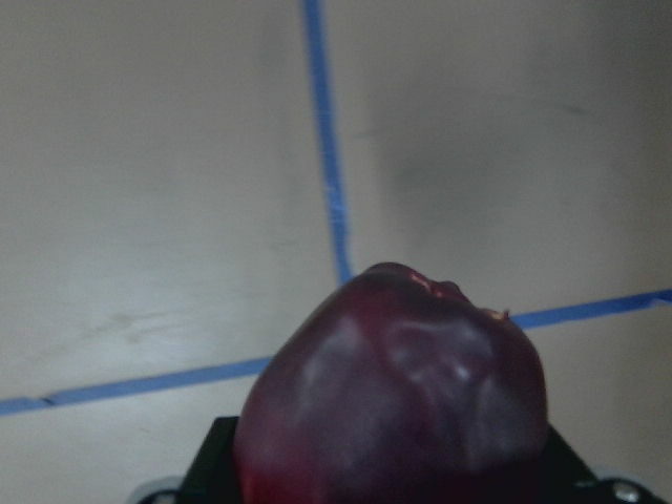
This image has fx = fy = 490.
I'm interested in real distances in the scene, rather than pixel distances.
The Euclidean distance from the spot at [601, 347] to the spot at [445, 467] measures 221mm.
The straight-line distance between the spot at [330, 99] and the spot at [403, 75] is 39mm.
The spot at [243, 438] lies at roughly 125mm from the camera.
In this image, the depth of the spot at [306, 400] is roughly 117mm.
From the viewpoint of this photo, the spot at [403, 75] is 249mm away.
Taking the spot at [391, 308] as the reference, the spot at [601, 347] is farther away by 167mm.
Relative to the camera, the spot at [330, 99] sits at a depth of 251mm.
The depth of the spot at [445, 467] is 113mm.
